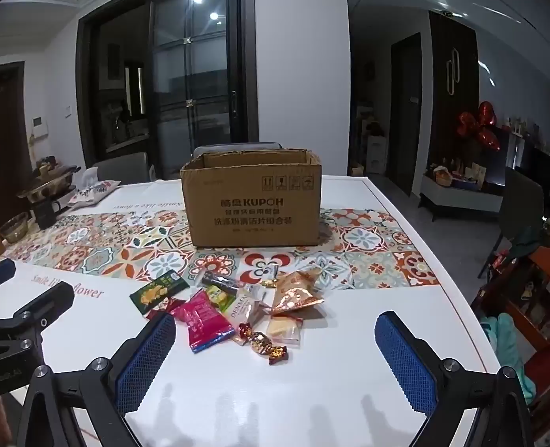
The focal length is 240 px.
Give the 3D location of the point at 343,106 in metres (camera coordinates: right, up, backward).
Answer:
(0.439, 0.762, -1.406)

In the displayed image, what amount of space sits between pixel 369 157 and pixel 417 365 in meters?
3.853

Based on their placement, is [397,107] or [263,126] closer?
[263,126]

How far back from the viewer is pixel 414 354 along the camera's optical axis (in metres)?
0.066

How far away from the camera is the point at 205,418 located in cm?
17.3

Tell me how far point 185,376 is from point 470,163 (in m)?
3.064

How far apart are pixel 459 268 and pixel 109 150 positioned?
3219 millimetres

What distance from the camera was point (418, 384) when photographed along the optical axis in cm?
5.8

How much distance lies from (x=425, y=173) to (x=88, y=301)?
9.174 ft

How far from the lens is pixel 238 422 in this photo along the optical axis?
0.172 metres

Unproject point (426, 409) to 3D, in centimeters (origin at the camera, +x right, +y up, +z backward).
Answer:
(4.9, -5.8, -4.8)

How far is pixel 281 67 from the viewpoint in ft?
4.302

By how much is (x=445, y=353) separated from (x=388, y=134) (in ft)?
12.179

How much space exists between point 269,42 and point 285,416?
1706 mm

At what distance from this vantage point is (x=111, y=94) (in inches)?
85.71

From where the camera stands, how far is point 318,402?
0.190 metres

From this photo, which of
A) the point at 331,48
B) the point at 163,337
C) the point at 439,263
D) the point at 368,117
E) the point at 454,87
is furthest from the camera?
the point at 368,117

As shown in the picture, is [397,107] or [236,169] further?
[397,107]

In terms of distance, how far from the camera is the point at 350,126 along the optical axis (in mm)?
1476

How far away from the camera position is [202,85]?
1.475 metres

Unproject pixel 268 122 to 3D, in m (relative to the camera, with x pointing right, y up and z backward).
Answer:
(-0.040, 0.659, -1.490)

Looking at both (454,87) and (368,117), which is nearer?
(454,87)

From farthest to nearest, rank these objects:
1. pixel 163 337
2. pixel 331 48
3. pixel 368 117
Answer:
pixel 368 117
pixel 331 48
pixel 163 337
